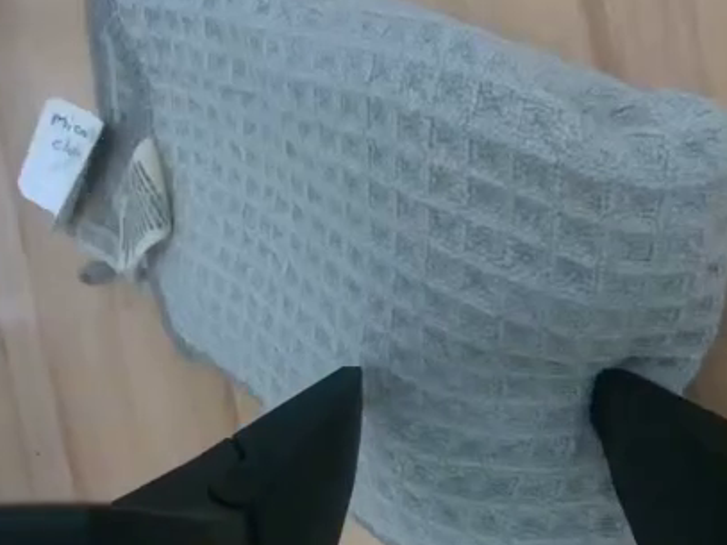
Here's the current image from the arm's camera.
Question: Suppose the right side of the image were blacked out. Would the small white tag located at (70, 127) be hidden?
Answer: No.

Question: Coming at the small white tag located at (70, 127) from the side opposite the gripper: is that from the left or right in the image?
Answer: Left.

